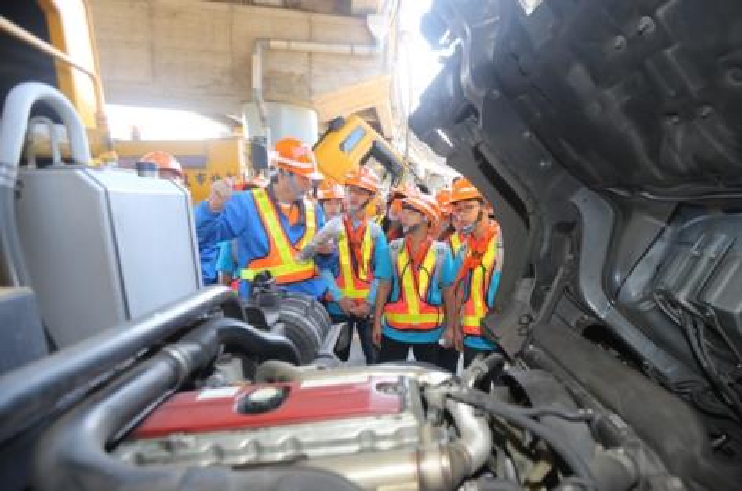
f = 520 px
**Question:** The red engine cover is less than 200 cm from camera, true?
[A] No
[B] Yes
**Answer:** B

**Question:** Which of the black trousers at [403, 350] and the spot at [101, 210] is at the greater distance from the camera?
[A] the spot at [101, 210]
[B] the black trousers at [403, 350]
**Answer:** B

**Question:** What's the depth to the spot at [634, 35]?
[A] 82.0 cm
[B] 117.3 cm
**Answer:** B

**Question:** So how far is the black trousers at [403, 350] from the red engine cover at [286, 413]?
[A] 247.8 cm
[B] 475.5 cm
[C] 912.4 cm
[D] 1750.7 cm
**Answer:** A

